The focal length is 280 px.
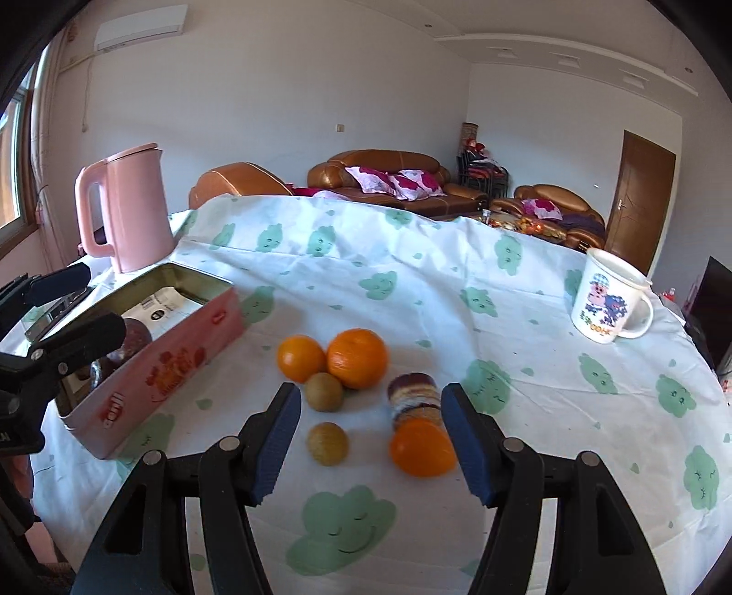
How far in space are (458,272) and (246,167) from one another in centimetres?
140.4

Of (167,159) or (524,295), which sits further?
(167,159)

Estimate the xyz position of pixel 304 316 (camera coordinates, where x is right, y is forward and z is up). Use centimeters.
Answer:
(-6.5, 27.6, -0.2)

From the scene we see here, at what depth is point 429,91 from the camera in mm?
2914

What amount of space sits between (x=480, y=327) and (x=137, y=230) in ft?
1.76

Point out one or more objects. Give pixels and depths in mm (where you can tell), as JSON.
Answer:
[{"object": "cartoon mug", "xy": [609, 300], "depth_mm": 237}, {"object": "counter", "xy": [564, 412], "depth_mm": 185}, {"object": "striped purple fruit", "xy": [414, 399], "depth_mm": 163}, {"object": "pink kettle", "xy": [124, 211]}, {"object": "orange", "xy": [422, 447], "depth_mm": 142}]

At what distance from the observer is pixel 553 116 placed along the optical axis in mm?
2613

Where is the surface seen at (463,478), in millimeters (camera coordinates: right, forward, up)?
(58, 146, -101)

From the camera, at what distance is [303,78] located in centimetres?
193.0

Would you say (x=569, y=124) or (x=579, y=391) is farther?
(x=569, y=124)

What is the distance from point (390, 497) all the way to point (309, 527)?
1.97 inches

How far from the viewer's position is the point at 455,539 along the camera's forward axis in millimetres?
112

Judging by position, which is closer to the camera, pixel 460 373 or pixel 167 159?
pixel 460 373

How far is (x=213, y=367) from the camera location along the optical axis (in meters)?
0.21

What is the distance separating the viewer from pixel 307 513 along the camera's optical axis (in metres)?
0.12

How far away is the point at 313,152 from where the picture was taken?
2.46 m

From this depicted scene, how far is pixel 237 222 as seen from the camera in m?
0.44

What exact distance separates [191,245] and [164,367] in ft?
1.09
